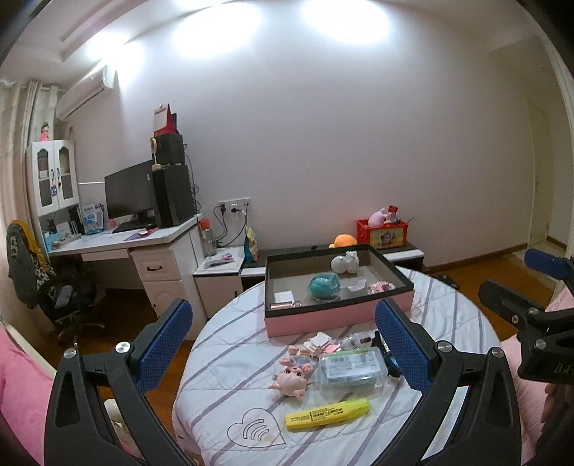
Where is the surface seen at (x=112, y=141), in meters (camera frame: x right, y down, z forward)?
(-1.458, -0.820, 1.361)

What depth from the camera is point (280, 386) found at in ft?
0.763

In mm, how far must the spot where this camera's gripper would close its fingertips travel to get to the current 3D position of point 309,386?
209

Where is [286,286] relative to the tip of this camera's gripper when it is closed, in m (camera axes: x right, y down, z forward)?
(0.010, 0.083, 0.382)

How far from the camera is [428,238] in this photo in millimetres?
1562

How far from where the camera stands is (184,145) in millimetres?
1386

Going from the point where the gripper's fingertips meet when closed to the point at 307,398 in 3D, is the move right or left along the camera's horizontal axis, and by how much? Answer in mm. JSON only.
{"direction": "right", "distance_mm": 34}

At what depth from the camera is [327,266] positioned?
1.844 ft

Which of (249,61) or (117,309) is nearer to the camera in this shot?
(249,61)

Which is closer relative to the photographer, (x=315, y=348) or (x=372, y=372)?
(x=372, y=372)

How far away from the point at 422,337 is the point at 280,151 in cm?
146.7

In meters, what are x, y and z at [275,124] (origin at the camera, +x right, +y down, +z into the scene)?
(-0.043, -0.747, 1.350)

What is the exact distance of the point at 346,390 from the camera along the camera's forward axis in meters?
0.231

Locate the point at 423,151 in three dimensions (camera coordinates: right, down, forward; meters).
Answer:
(1.092, -0.654, 1.364)

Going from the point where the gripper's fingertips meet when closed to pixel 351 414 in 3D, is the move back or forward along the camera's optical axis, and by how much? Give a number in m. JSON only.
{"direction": "forward", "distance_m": 0.055}

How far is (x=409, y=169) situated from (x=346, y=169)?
52.0 cm

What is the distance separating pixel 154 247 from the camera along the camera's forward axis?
3.442ft

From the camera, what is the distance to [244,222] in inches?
60.35

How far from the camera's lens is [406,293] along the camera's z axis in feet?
1.148

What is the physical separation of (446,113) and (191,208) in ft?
7.122

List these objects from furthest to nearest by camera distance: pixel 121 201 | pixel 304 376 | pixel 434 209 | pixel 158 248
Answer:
pixel 434 209, pixel 121 201, pixel 158 248, pixel 304 376

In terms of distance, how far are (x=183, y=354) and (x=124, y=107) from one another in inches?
77.49

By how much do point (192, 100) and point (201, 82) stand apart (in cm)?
15.9

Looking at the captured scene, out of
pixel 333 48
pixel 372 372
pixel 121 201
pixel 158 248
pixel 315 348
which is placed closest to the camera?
pixel 372 372

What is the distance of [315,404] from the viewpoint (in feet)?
0.711

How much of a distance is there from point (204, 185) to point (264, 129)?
1.864 feet
